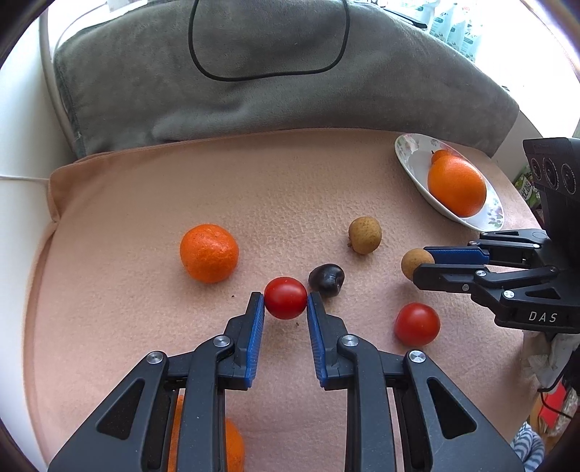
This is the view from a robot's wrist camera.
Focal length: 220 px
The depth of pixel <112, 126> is 18.3 cm.
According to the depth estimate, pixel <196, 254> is 13.0 cm from the camera.
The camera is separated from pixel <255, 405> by 10.6 cm.
